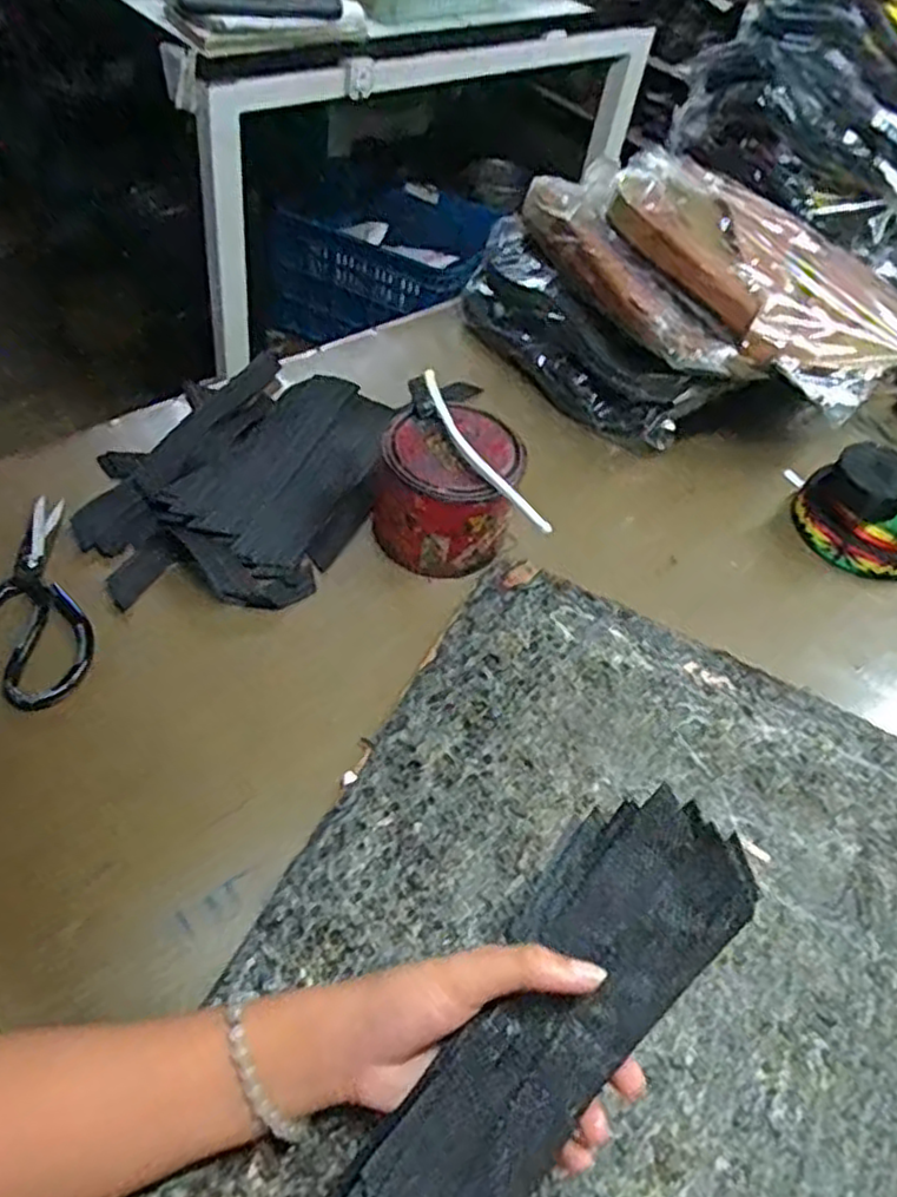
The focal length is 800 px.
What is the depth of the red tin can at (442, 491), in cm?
60.8
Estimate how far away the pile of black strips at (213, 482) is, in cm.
65.2
